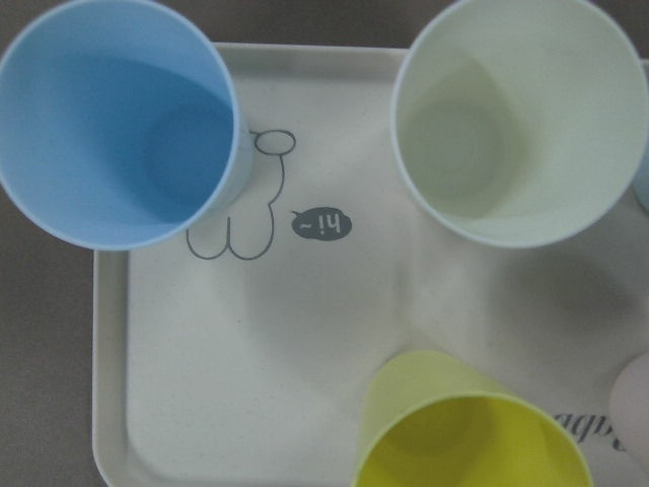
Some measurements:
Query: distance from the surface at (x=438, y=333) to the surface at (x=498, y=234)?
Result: 9.0cm
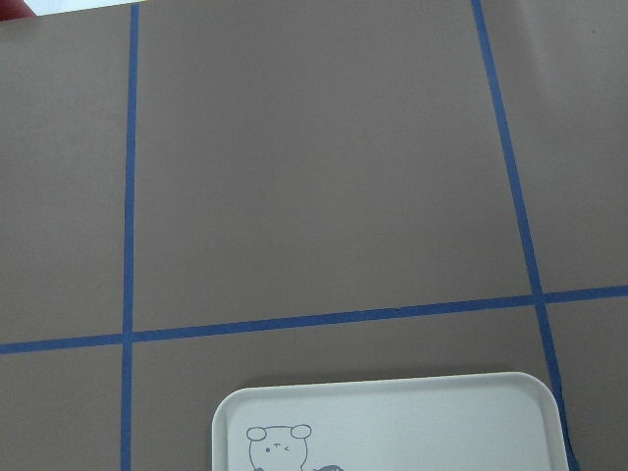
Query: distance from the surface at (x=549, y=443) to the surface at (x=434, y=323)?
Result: 14.0cm
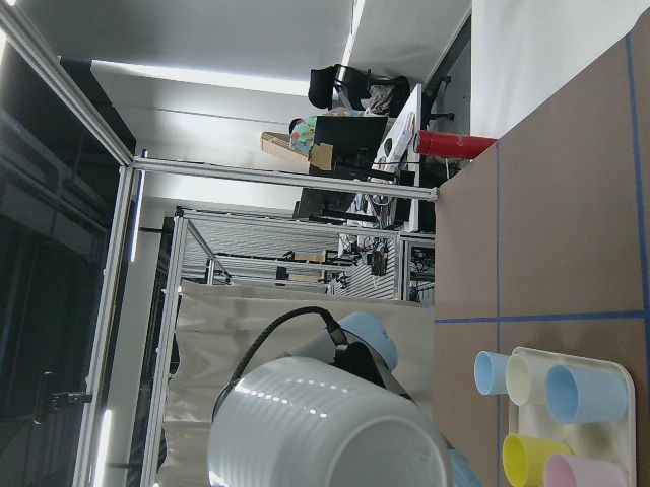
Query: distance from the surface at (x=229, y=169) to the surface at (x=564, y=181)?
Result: 89.6cm
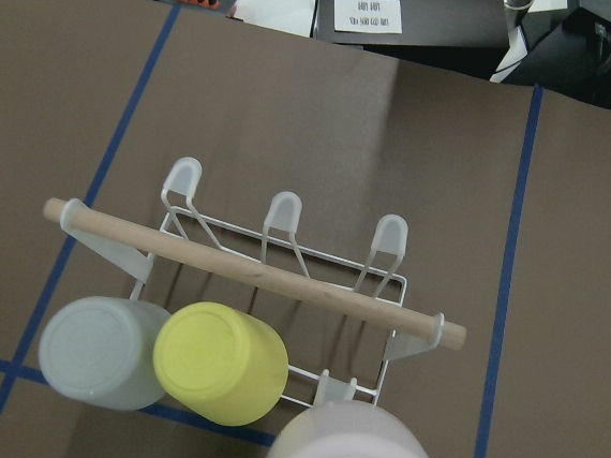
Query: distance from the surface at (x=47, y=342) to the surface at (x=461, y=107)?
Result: 43.1cm
